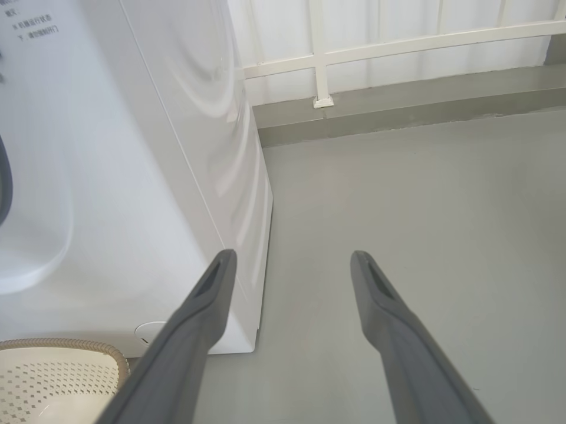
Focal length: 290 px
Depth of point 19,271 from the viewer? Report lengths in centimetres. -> Looks like 35 cm.
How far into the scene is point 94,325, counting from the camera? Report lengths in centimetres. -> That's 40 cm.
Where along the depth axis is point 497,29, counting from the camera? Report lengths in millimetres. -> It's 945 mm away.
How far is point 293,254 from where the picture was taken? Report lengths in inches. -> It's about 25 in away.
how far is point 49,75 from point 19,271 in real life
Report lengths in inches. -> About 11 in, straight-line.
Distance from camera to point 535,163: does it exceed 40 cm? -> Yes
